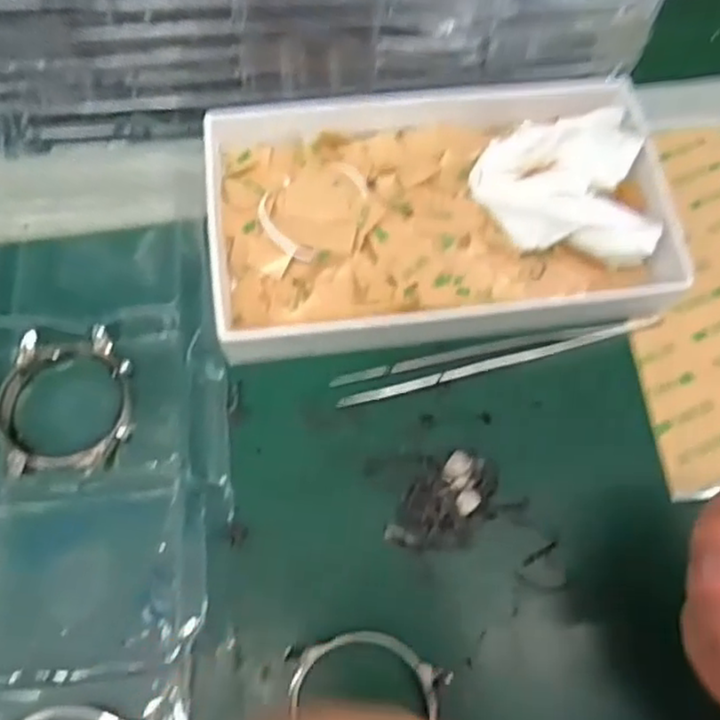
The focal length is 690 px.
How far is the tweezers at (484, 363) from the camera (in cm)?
26.3
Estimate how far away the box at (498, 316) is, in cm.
27.4
